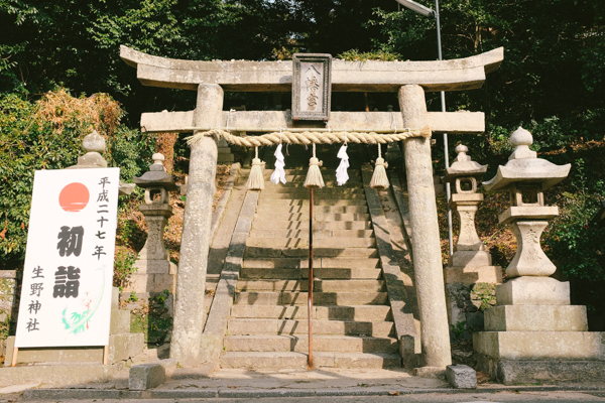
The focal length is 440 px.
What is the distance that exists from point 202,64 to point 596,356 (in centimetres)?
607

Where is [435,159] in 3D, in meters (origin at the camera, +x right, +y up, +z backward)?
(3.93, 1.24, -13.07)

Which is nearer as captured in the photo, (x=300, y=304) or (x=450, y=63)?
(x=450, y=63)

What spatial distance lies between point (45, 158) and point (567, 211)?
9.72 meters

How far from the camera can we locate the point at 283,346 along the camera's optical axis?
6168 mm

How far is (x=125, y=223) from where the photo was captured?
31.3 feet

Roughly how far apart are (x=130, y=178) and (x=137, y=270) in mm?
4388

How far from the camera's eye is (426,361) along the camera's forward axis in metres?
5.34

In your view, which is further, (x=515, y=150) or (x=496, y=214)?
(x=496, y=214)

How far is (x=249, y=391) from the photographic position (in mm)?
4309

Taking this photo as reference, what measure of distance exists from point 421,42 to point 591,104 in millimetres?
4581

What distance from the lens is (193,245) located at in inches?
224

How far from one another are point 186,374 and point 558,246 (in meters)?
5.70

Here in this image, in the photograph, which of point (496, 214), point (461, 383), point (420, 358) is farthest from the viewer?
point (496, 214)

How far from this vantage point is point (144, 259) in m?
7.21

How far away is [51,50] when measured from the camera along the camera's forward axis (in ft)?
38.1

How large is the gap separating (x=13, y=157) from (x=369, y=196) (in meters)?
7.08

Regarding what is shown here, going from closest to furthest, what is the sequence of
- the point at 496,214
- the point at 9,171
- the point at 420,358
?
the point at 420,358, the point at 9,171, the point at 496,214

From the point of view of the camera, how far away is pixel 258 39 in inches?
717

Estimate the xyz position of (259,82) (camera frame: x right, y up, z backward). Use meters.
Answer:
(-0.59, 1.65, -6.08)

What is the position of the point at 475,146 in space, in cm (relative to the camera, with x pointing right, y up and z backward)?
(448, 142, -1142)

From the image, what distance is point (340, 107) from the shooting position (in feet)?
59.3

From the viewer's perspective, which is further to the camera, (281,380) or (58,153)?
(58,153)
